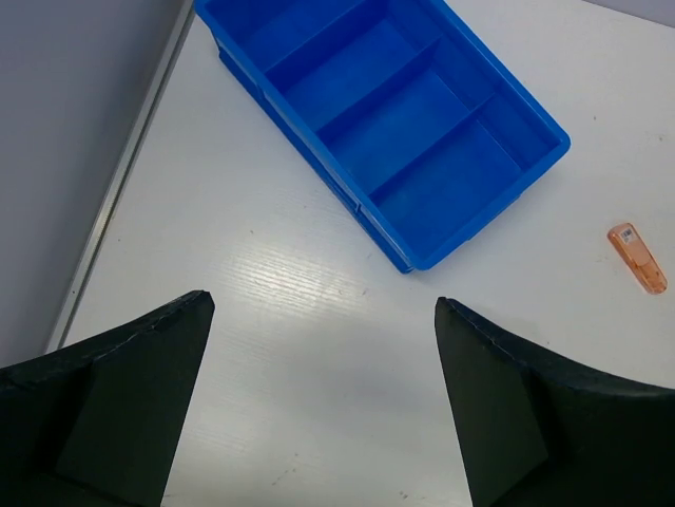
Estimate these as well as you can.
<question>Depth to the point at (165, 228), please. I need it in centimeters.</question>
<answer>45.5 cm</answer>
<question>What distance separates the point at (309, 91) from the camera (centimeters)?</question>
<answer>47.4 cm</answer>
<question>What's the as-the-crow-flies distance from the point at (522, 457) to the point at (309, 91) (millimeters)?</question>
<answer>462 mm</answer>
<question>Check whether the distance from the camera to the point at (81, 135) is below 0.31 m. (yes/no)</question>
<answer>no</answer>
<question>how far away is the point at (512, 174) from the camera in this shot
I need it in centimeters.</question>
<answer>46.8 cm</answer>
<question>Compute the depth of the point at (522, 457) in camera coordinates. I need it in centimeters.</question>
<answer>7.8 cm</answer>
